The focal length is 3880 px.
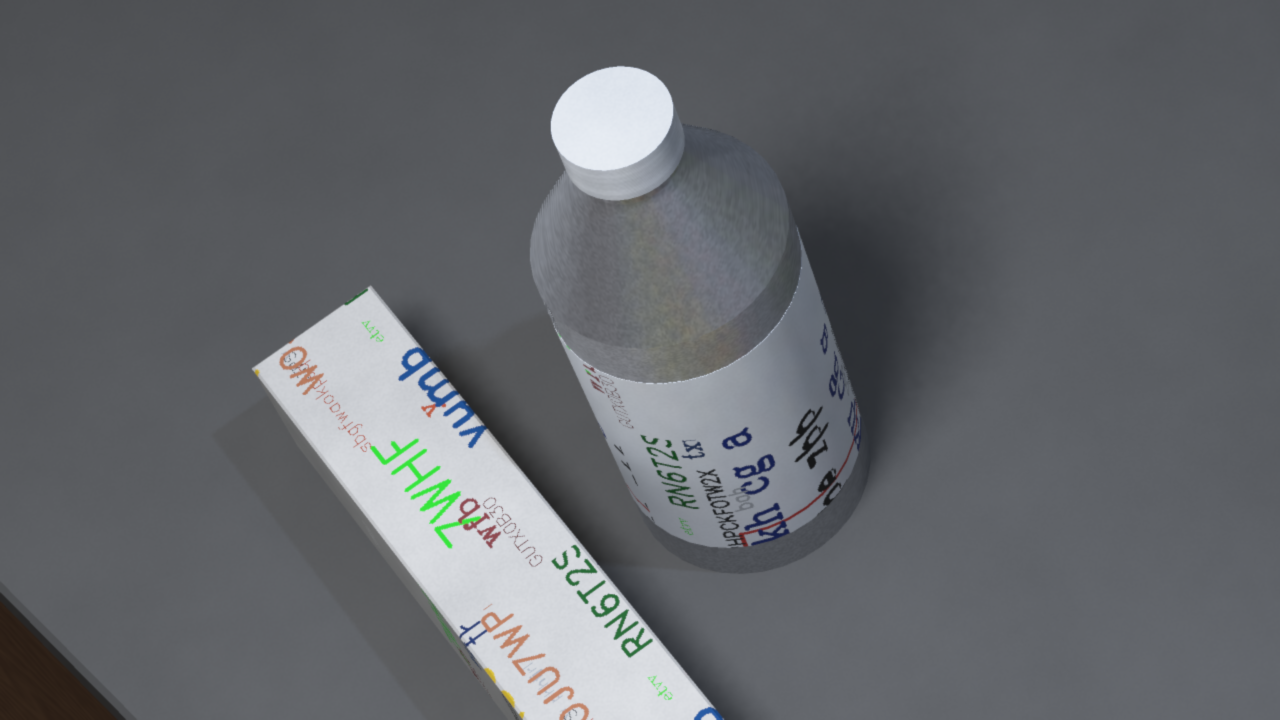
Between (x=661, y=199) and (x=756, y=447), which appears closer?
(x=661, y=199)

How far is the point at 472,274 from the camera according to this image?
1.122m

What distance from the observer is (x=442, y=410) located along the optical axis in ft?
3.430

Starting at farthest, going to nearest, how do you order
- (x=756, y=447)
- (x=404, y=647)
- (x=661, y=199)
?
(x=404, y=647) > (x=756, y=447) > (x=661, y=199)

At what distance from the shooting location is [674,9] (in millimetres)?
1156

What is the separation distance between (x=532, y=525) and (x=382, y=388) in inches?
2.53

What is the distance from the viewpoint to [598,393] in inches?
38.90

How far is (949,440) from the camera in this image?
1058mm

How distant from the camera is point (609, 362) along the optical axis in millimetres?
965

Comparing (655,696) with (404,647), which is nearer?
(655,696)

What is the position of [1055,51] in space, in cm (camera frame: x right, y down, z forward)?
(12.0, -8.9, 111.7)

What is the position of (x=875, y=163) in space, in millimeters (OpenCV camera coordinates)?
(67, -56, 1111)

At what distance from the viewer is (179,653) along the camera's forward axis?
42.41 inches

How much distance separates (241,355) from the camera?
1125 millimetres

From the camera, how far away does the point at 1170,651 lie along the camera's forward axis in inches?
39.77

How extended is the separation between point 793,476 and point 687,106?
0.528 ft

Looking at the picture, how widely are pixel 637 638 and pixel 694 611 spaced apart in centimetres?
5.4

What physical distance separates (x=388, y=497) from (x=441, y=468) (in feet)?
0.053

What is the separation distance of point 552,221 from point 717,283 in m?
0.045

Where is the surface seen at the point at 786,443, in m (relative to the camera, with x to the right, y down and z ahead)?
(0.038, 0.022, 1.004)

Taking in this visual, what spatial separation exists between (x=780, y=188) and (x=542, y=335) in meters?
0.156

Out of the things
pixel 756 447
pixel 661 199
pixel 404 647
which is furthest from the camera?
pixel 404 647
